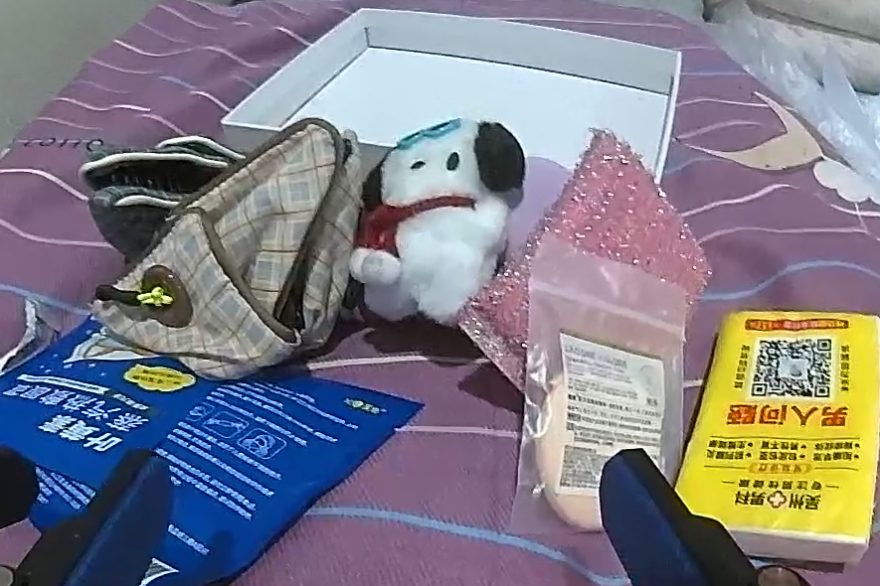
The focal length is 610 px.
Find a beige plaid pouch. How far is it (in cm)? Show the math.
Location: (240, 287)
Opposite edges: (174, 356), (361, 155)
Apparent span = √((361 - 174)² + (356 - 155)²) = 275 px
Real span ≈ 10.3 cm
Depth = focal length × real span / apparent span = 610 × 10.3 / 275 = 22.8 cm
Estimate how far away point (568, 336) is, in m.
0.184
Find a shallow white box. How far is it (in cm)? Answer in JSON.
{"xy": [383, 76], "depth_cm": 47.0}
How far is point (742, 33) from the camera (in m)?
0.525
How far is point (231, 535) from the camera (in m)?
0.152
